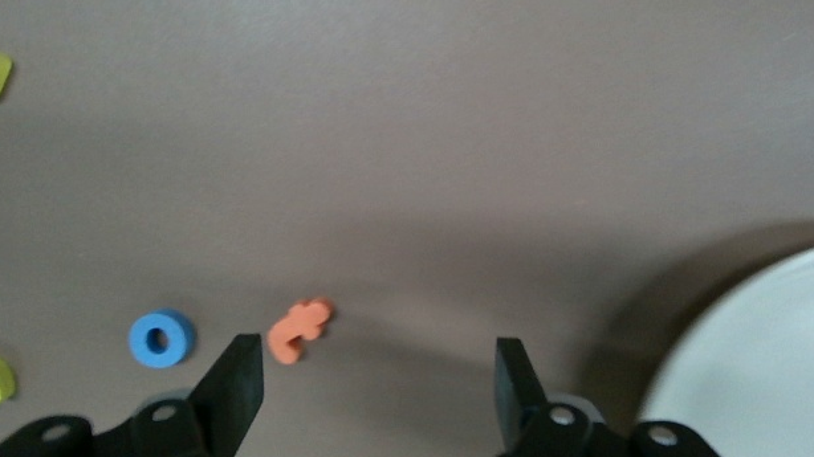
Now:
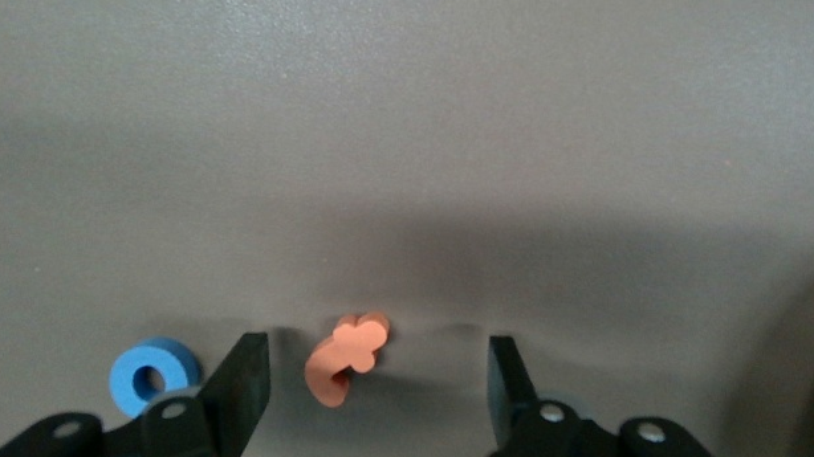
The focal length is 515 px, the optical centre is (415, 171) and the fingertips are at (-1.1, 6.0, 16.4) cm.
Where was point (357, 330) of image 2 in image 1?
[307, 309]
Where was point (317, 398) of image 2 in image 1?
[274, 357]
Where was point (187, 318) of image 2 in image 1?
[187, 295]
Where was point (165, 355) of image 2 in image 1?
[170, 321]
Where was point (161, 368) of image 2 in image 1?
[166, 331]
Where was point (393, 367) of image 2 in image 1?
[336, 336]
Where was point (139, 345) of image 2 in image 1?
[151, 312]
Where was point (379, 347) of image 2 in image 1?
[323, 322]
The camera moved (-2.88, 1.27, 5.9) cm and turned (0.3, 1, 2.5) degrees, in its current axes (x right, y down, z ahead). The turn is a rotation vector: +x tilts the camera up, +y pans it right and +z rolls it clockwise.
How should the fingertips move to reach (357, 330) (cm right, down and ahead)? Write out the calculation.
In image 1: (307, 309)
Lens distortion: small
Without the rotation = (307, 309) rotated by (-0.3, -1, -2.5) degrees = (304, 317)
Shift in x = 304 - 357 = -53 px
Pixels from centre = 304 - 415 = -111 px
Depth = (focal length * move right - pixels from centre * move ahead) / shift = (515 * (-2.88) - (-111) * 5.9) / (-53) = (-1483.2 - (-654.9)) / (-53) = -828.3 / (-53) = 15.6 cm
Right of the camera = (x - centre x) * depth / focal length = (357 - 415) * 15.6 / 515 = -1.8 cm
Down from the camera = (y - centre y) * depth / focal length = (330 - 171) * 15.6 / 515 = 4.8 cm
From the fingertips = (right, down, depth) - fingertips = (-1.8, 4.8, 15.6) - (-1.1, 6.0, 16.4) = (-0.7, -1.2, -0.8) cm
Is that point where the fingertips would close? maybe
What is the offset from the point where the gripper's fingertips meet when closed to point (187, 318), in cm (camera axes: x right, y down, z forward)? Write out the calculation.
In image 1: (187, 295)
Lens distortion: small
Without the rotation = (187, 295) rotated by (-0.3, -1, -2.5) degrees = (182, 309)
Shift in y = 309 - 318 = -9 px, too small to triangulate
Depth by eye ~ 16.4 cm
Right of the camera = (x - centre x) * depth / focal length = (187 - 415) * 16.4 / 515 = -7.3 cm
Down from the camera = (y - centre y) * depth / focal length = (318 - 171) * 16.4 / 515 = 4.7 cm
From the fingertips = (right, down, depth) - fingertips = (-7.3, 4.7, 16.4) - (-1.1, 6.0, 16.4) = (-6.2, -1.3, 0.0) cm
Is that point where the fingertips would close? no
